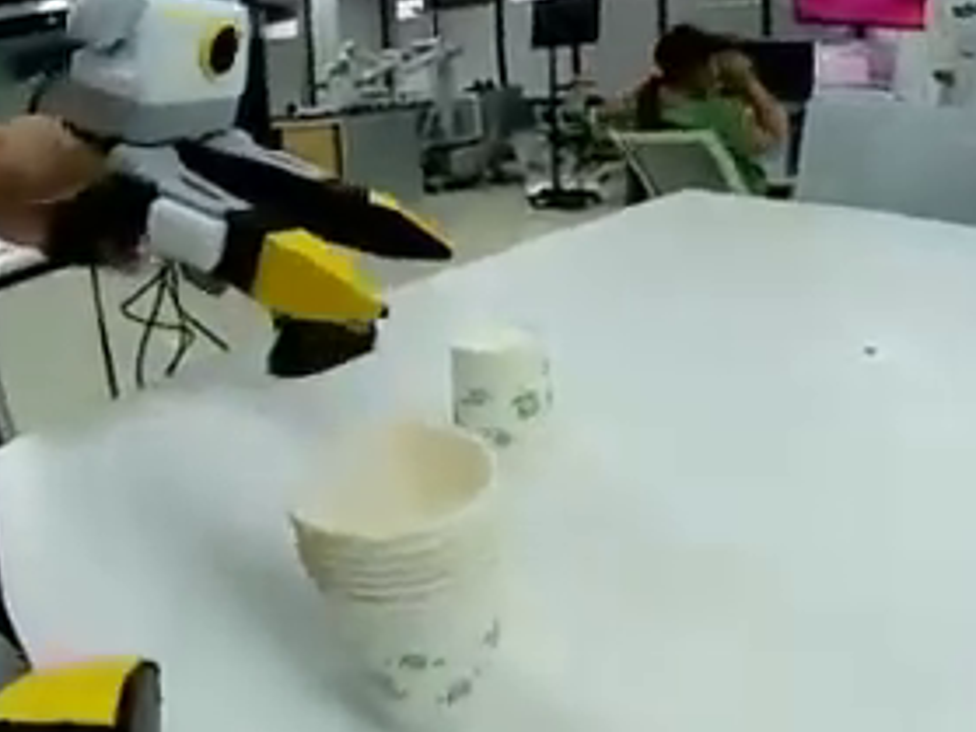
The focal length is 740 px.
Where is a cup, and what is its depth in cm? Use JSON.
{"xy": [505, 383], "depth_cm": 41.4}
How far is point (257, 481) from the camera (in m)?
0.436
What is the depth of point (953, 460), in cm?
42.4
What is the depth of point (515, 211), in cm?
478.2
